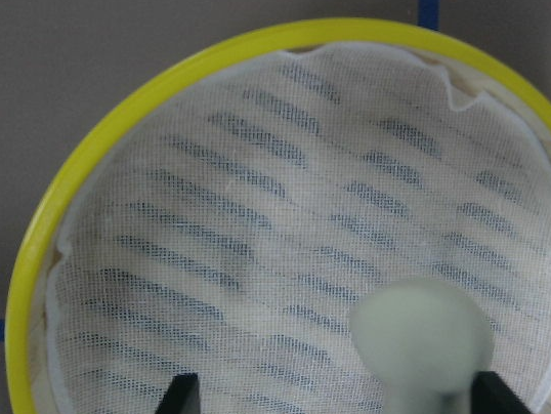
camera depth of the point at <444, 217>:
203 mm.
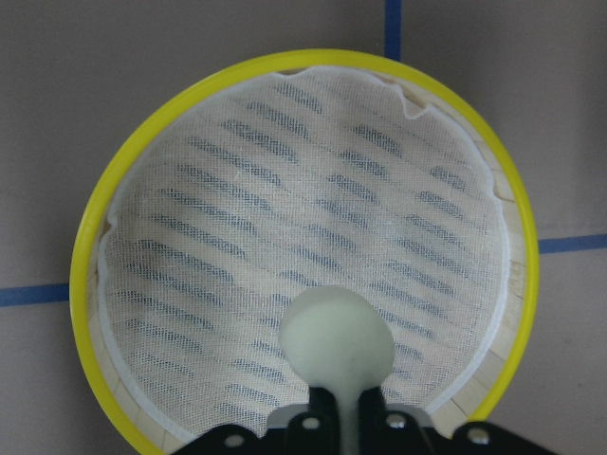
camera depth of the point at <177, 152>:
210 mm.
